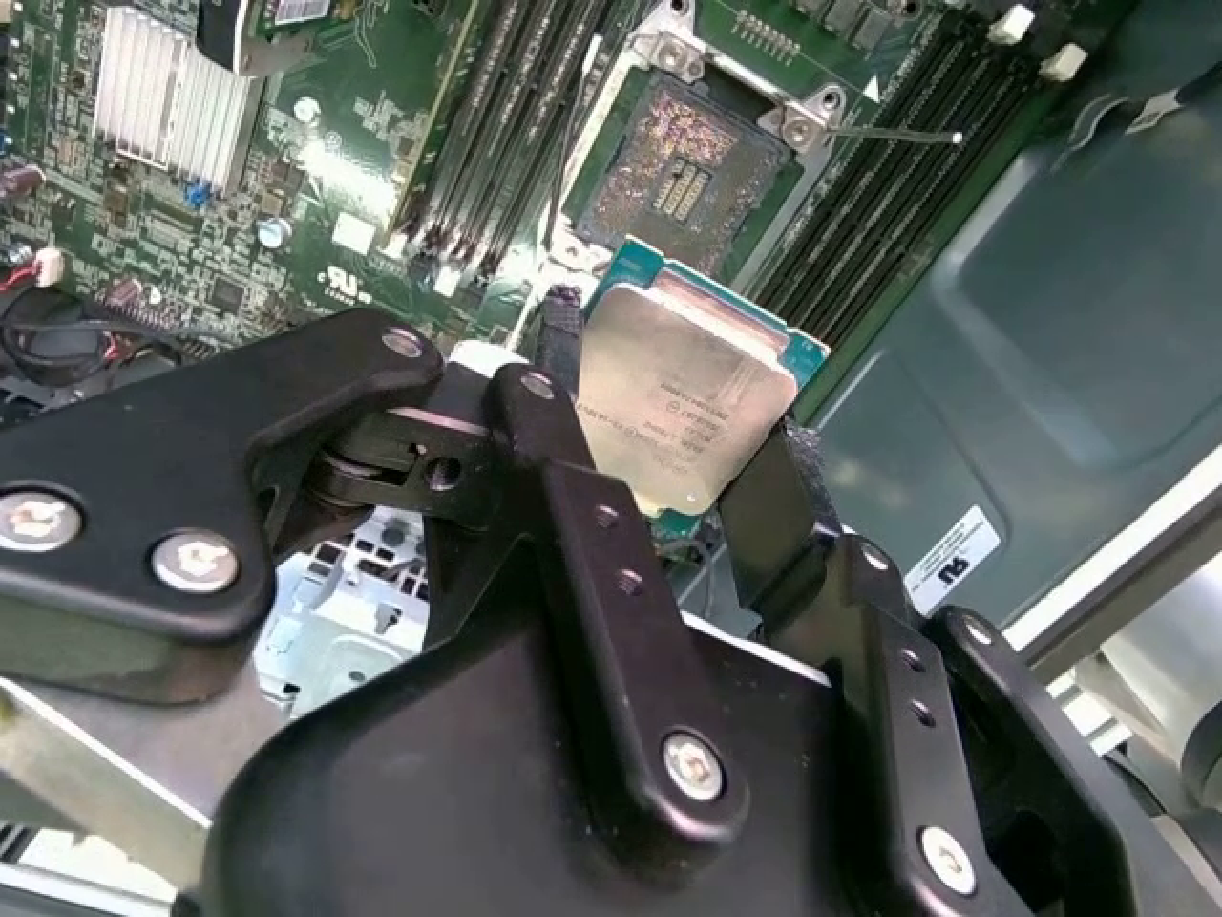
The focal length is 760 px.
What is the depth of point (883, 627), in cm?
9.7
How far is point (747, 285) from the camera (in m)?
0.273
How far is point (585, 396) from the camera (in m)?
0.146
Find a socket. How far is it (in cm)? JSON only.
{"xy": [678, 161], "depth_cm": 25.0}
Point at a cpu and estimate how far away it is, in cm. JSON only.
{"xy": [688, 383], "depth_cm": 14.3}
